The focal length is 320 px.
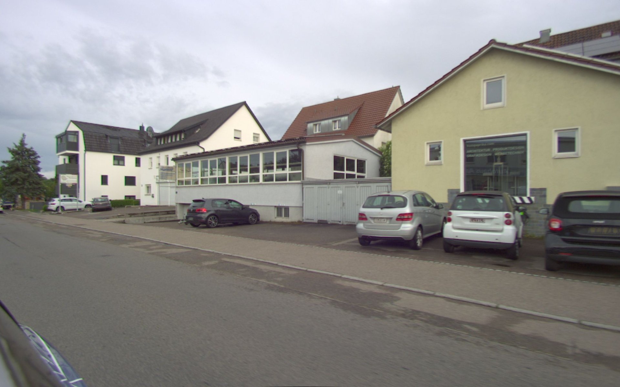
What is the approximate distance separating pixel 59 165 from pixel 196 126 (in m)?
29.5

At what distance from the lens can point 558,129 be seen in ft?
33.0

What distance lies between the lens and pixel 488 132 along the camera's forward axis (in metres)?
11.3

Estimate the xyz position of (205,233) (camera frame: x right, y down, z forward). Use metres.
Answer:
(-4.44, 1.77, 14.35)

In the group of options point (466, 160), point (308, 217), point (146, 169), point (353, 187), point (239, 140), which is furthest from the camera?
point (146, 169)

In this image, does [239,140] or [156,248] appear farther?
[239,140]

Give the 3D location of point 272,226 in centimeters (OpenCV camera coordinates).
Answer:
(-182, 179, 1759)

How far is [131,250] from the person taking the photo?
411 inches

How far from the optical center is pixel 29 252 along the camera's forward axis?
9890mm

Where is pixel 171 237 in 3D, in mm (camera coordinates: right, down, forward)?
(-5485, 1812, 13207)

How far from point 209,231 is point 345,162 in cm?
1184

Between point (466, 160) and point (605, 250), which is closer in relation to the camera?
point (605, 250)

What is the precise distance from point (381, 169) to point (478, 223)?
16049 millimetres

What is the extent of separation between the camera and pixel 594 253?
5.78 m

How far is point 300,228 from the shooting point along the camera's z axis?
15.3 metres

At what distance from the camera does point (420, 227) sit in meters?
8.57

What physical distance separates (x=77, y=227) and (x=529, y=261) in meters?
23.0

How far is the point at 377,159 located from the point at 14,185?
6184cm

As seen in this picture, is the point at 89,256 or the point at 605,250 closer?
the point at 605,250

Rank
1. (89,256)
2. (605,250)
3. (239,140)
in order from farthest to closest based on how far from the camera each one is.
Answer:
(239,140) → (89,256) → (605,250)

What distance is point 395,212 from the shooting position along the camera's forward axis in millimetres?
8598

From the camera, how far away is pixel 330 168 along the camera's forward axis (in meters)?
19.0

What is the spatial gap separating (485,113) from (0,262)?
49.4ft
